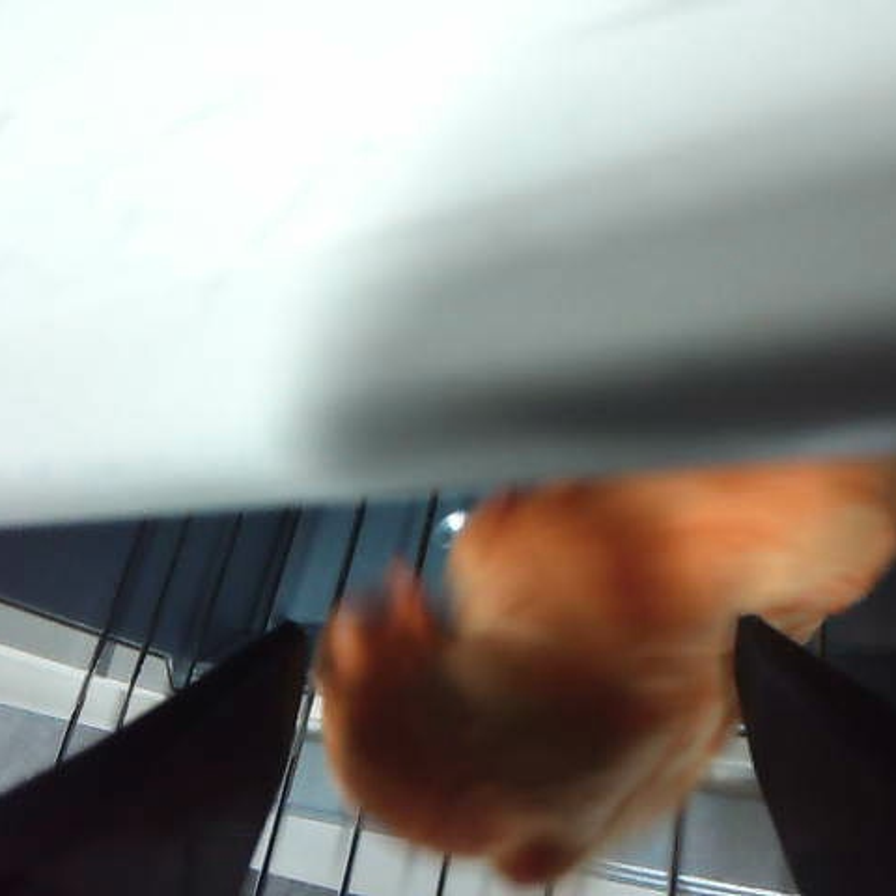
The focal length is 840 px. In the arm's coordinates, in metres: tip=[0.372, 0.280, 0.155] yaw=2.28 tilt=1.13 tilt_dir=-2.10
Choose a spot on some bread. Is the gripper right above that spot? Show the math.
Bread: pixel (596, 652)
Going straight down, the gripper lands at: (523, 647)
Gap right in the image ≈ 0.012 m
Gap up in the image ≈ -0.003 m
Image right, in the arm's axes = (cos(yaw), sin(yaw)) = (cos(2.28), sin(2.28)) = (-0.651, 0.759)
Image up, in the arm's axes = (-sin(yaw), cos(yaw)) = (-0.759, -0.651)
Move = gap right * image right + gap up * image up = 0.012 * (-0.651, 0.759) + (-0.003) * (-0.759, -0.651) = (-0.006, 0.011) m
Target = tip + move = (0.372, 0.280) + (-0.006, 0.011) = (0.366, 0.291) m
Distance to move = sqrt((-0.006)^2 + 0.011^2) = 0.013 m
Lined up (within 0.02 m)? 0.013 < 0.02, so yes
